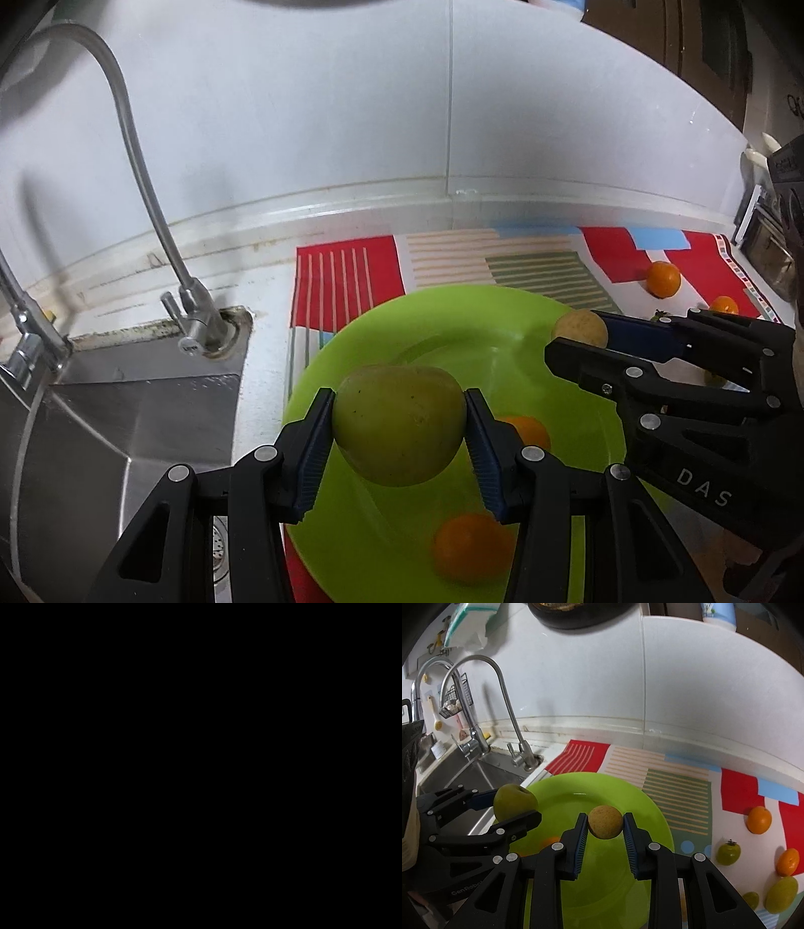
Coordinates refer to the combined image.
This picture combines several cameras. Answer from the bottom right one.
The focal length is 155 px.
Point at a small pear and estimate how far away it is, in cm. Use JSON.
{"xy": [605, 821], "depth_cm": 10.5}
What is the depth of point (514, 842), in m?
0.157
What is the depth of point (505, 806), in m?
0.124
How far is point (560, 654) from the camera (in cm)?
21.4
